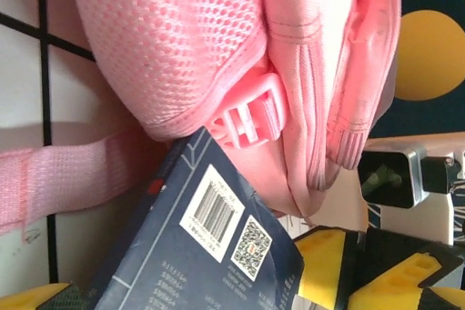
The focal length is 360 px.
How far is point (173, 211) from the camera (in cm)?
13.5
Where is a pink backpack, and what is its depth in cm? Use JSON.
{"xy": [265, 48], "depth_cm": 14.0}
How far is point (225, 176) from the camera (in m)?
0.159
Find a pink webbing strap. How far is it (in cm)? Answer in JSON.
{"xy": [32, 184], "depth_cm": 11.9}
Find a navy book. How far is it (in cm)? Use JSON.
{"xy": [192, 294], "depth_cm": 14.4}
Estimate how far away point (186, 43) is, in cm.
11.1
